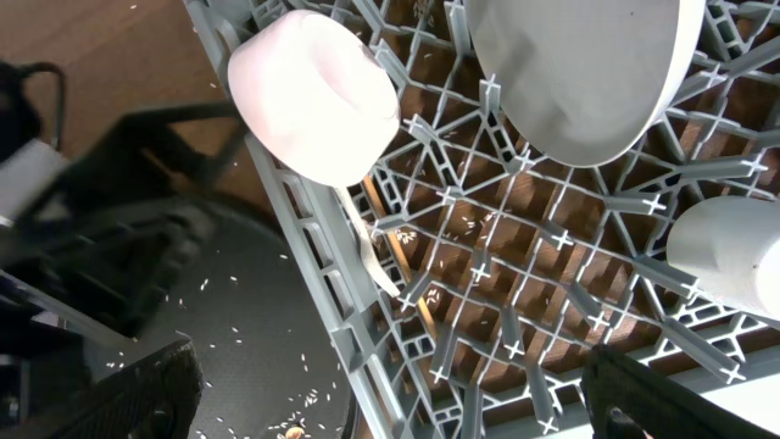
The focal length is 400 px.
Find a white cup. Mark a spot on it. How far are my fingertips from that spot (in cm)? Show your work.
Where the fingertips would meet: pixel (385, 363), depth ≈ 9.5 cm
White cup: pixel (731, 249), depth ≈ 22.2 cm
Forward = object depth - fingertip depth = 22.2 - 9.5 = 12.7 cm
Right of the fingertips ≈ 19.6 cm
Down from the fingertips ≈ -1.7 cm
Straight-line distance = √(forward² + right² + down²) = √(12.7² + 19.6² + (-1.7)²) = 23.4 cm
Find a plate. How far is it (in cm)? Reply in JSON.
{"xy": [585, 73], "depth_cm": 22.6}
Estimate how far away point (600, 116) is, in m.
0.221
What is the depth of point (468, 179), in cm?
33.4
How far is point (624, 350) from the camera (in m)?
0.321
